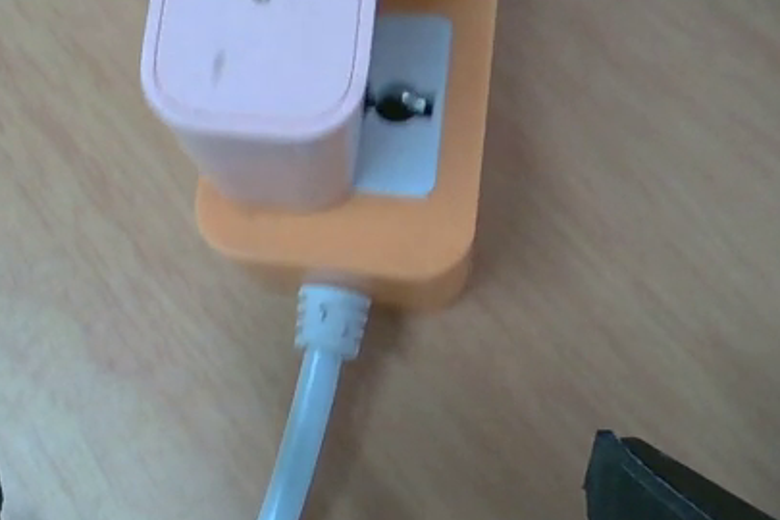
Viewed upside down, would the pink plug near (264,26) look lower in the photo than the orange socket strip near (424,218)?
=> Yes
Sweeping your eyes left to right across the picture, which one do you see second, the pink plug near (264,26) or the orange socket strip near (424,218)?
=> The orange socket strip
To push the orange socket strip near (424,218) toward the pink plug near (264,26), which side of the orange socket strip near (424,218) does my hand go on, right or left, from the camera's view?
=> Right
